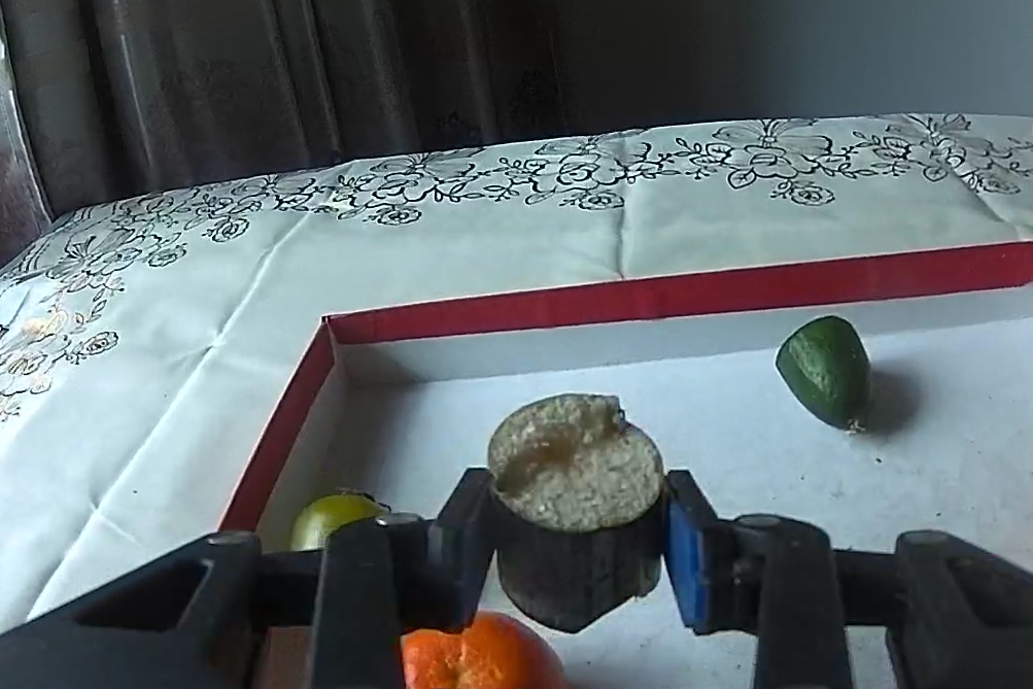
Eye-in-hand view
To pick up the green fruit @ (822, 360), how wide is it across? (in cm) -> 2.8
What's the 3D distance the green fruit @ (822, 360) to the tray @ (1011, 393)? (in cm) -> 8.1
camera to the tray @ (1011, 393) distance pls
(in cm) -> 25.2
